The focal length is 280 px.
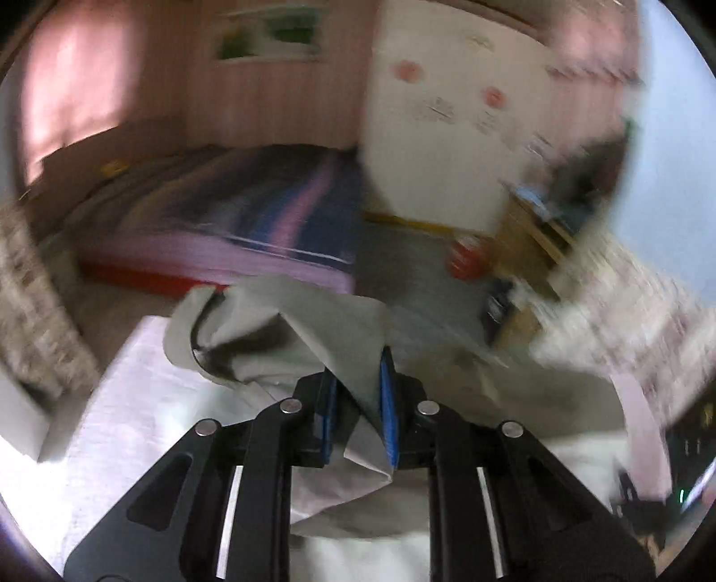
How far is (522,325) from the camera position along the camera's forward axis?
1133 mm

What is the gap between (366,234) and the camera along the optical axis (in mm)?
2200

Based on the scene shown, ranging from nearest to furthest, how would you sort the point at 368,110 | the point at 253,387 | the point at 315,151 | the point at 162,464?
the point at 162,464
the point at 253,387
the point at 368,110
the point at 315,151

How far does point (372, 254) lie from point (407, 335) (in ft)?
2.528

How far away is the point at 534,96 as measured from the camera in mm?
1611

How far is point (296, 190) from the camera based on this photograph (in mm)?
1392

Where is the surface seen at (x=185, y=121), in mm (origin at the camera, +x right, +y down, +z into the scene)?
(-2025, -1930, 2312)

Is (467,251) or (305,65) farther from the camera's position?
(305,65)

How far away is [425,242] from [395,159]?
0.746m

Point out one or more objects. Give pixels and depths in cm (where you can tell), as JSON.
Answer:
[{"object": "pale pink floral-print sheet", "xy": [134, 403], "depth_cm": 23.9}, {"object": "large olive-grey cloth garment", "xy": [277, 331]}]

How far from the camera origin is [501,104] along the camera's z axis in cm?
172.0

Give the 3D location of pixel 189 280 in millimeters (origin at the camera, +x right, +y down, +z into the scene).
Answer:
(-851, -34, 1208)

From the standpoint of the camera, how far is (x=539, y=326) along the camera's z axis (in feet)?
3.287

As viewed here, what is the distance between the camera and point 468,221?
7.805ft

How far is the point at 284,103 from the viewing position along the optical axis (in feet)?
7.582

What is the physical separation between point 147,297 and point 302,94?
2.327 metres

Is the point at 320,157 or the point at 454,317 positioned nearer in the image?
the point at 454,317

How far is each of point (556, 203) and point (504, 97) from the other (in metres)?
1.249
